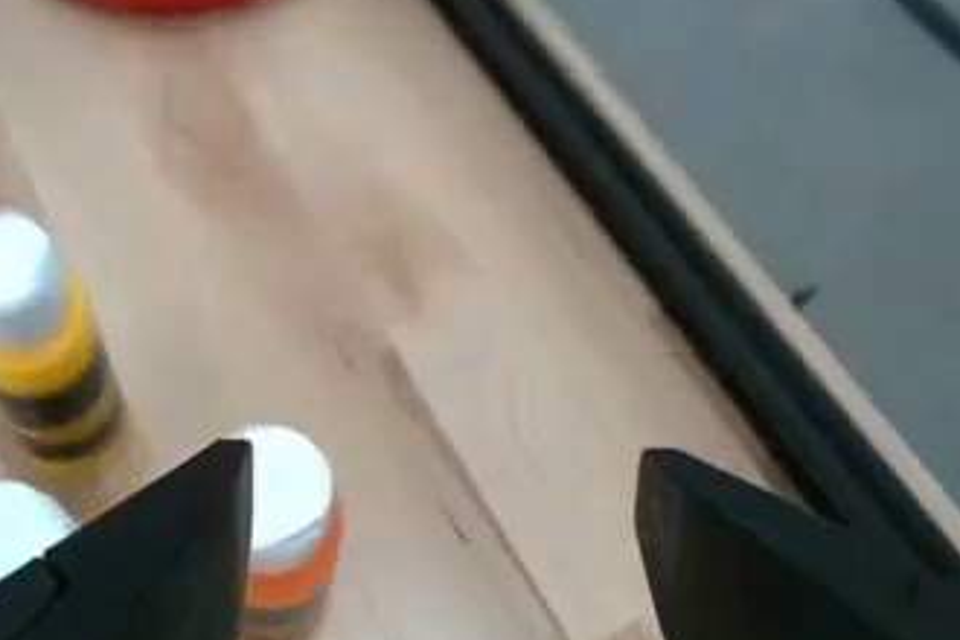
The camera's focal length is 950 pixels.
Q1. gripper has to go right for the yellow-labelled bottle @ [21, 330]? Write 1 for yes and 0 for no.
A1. 0

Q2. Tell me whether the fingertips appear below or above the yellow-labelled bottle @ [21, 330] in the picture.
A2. The fingertips appear below the yellow-labelled bottle @ [21, 330] in the picture.

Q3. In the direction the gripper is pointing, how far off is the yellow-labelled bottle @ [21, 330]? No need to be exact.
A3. Something like 11 cm.

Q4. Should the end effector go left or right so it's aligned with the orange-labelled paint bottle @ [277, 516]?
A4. Left, that's it.

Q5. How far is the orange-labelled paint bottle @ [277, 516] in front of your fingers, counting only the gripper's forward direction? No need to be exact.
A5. 7 cm along the approach axis.

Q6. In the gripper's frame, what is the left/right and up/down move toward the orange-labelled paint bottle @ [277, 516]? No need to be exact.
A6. Shift 3 cm to the left and 5 cm down.

